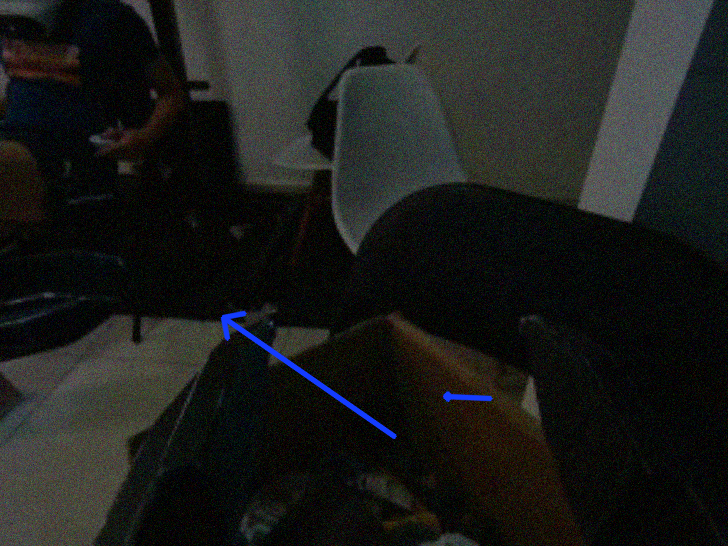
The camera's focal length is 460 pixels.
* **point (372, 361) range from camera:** 22.0 inches
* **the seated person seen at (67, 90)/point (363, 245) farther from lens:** the seated person seen at (67, 90)
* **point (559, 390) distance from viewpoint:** 3.5 inches
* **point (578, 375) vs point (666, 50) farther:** point (666, 50)
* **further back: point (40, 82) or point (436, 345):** point (40, 82)
